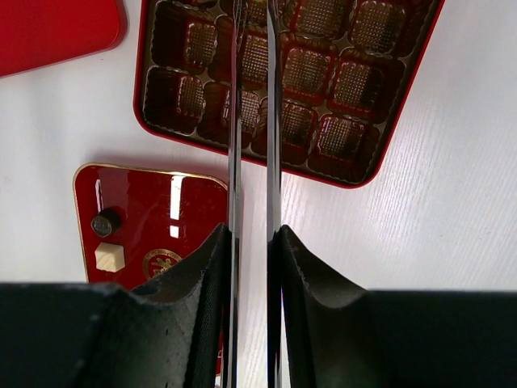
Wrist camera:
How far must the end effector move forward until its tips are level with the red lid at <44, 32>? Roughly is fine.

approximately 0.21 m

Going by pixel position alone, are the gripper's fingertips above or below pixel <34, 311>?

above

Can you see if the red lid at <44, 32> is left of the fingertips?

yes

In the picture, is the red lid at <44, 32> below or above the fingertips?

above

